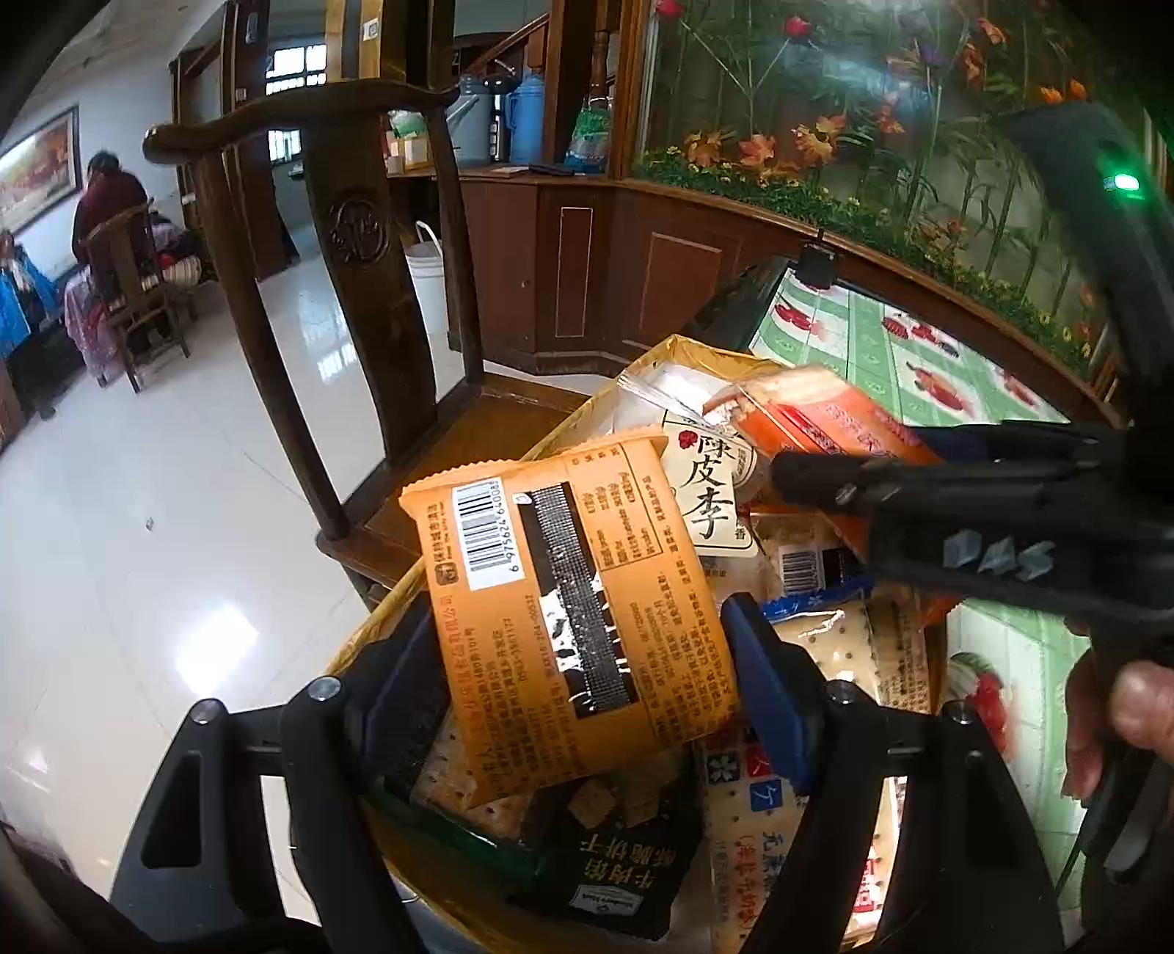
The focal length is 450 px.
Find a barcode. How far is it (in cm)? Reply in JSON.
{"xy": [478, 505], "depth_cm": 11.8}
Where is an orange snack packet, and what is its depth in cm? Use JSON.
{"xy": [585, 650], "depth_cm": 10.0}
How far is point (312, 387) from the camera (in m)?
1.525
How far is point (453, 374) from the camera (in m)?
1.609
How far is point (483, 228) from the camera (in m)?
1.285
